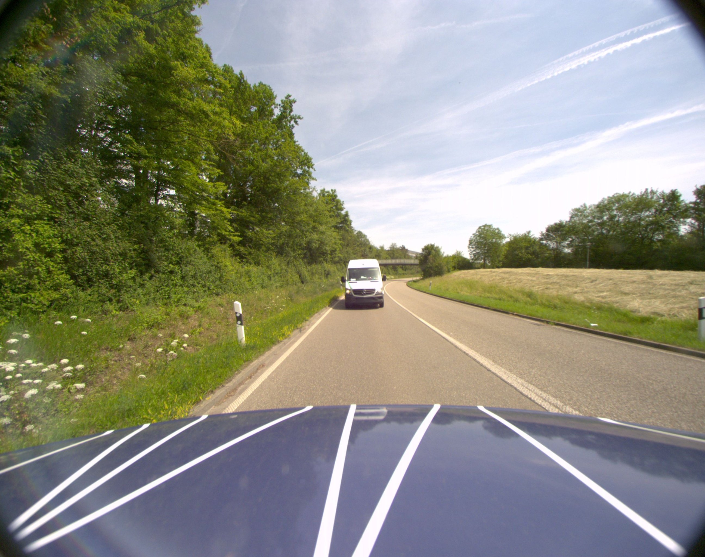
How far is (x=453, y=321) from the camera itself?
879 centimetres

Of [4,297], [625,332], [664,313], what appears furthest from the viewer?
[664,313]

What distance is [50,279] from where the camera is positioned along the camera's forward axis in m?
4.82

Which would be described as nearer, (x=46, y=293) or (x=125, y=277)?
(x=46, y=293)

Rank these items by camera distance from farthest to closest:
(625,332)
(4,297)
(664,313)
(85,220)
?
(664,313) → (625,332) → (85,220) → (4,297)

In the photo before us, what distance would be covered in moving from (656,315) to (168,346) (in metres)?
14.6

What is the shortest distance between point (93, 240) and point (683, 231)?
50793 mm

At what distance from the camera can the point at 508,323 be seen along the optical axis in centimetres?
846

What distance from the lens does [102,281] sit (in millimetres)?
5811

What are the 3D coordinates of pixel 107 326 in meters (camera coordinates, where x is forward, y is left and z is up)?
(5.01, 4.99, -0.92)

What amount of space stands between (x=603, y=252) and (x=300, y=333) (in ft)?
161

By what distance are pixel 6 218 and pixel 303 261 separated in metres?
22.3

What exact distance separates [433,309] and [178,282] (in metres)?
10.4

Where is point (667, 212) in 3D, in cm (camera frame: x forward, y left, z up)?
(3173, -4021, 887)

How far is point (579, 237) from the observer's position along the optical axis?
4619cm

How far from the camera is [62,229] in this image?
511cm

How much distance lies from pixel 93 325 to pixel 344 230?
4703cm

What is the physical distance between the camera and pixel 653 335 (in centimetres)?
578

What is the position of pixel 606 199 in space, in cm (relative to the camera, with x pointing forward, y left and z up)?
(3774, -3856, 1239)

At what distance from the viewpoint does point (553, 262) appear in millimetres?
50498

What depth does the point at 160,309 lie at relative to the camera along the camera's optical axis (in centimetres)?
708

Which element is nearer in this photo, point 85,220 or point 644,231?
point 85,220

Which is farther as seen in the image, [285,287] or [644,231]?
[644,231]
